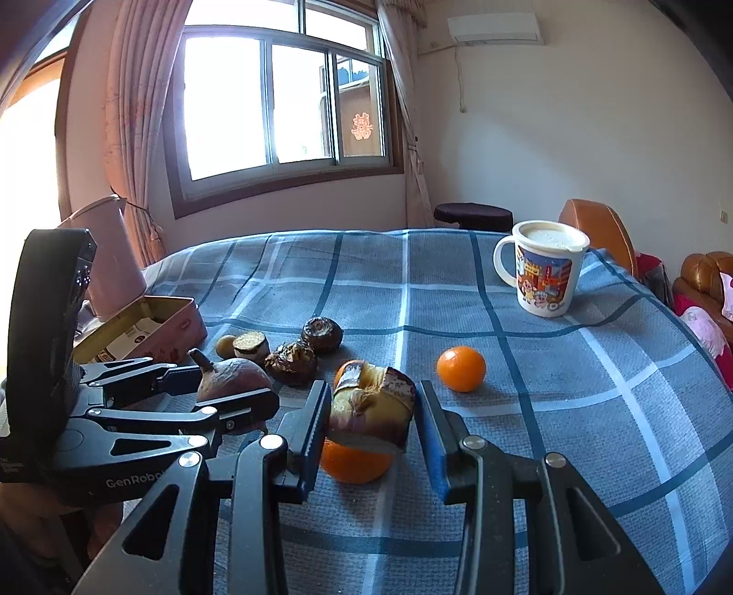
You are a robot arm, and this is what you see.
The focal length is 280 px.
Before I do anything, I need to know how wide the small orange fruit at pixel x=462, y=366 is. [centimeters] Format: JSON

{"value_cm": 3.5}

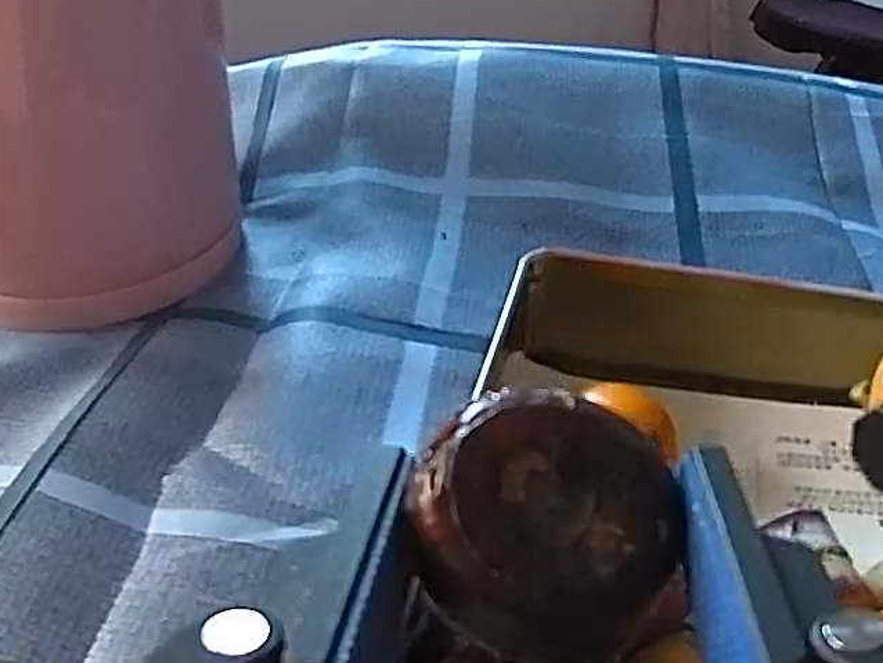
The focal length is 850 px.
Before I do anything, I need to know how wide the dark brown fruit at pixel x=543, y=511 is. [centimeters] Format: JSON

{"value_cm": 3.6}

